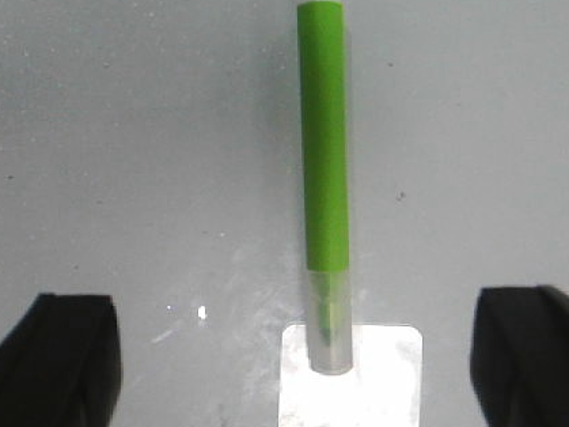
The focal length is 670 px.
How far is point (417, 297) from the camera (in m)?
0.244
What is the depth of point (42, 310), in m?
0.102
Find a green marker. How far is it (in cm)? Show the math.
Position in the image: (321, 11)
Edge pixels: (305, 181), (347, 180)
Size in pixels = √((347 - 305)² + (181 - 180)²) = 42 px
Real size ≈ 1.4 cm
Depth = focal length · real size / size in pixels = 670 · 1.4 / 42 = 22.3 cm
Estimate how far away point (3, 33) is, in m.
0.231
